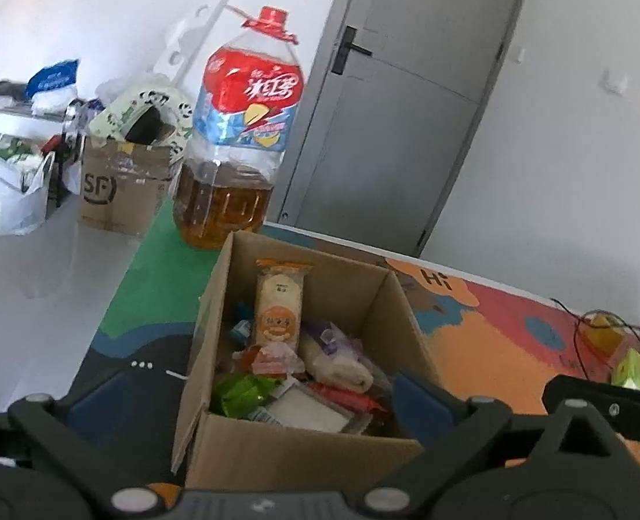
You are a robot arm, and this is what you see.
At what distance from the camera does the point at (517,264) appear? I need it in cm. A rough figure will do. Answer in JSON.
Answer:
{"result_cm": 159}
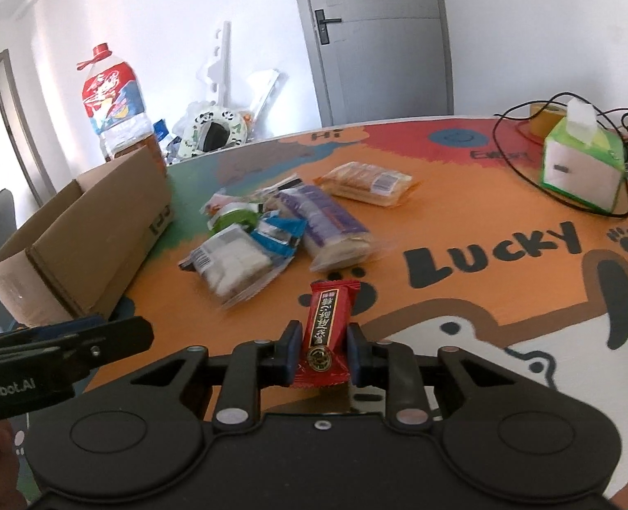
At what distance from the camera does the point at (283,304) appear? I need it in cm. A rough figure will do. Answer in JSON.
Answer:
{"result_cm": 22}
